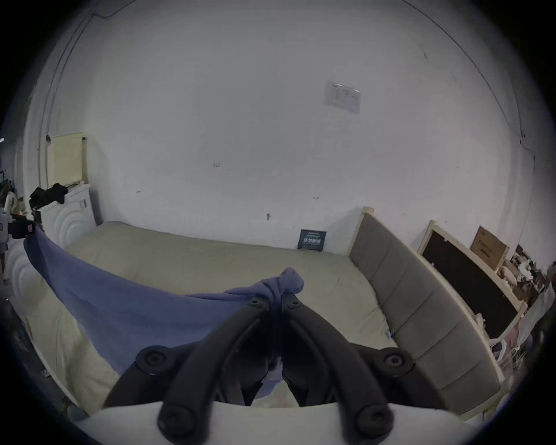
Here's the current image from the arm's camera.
closer one (the spot at [230, 153], the spot at [377, 314]) = the spot at [377, 314]
the spot at [141, 187] minus the spot at [393, 325] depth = 42.3 cm
the spot at [393, 325] → the spot at [377, 314] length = 9.6 cm
the spot at [172, 286] camera range = 60.4 cm
the spot at [344, 180] observed depth = 93.8 cm
the spot at [337, 284] distance from viewpoint = 76.7 cm
distance from the spot at [172, 286] to the spot at [337, 284] = 78.9 cm
distance from the spot at [230, 153] to the spot at [141, 187] = 72.5 cm
